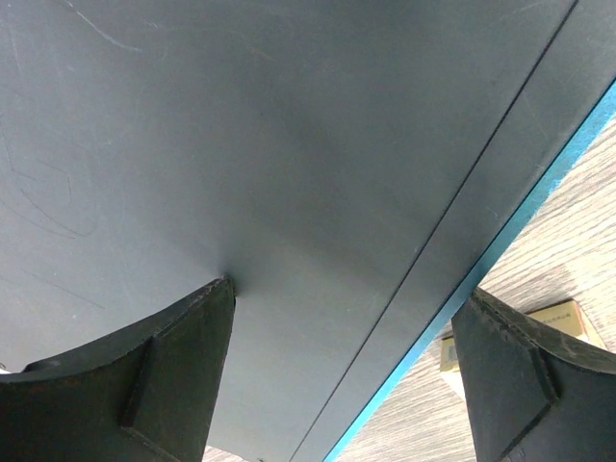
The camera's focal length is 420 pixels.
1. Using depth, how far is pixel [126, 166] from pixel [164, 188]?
1.2 cm
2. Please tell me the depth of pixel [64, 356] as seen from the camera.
7.9 cm
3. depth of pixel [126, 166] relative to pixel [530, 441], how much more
5.5 cm
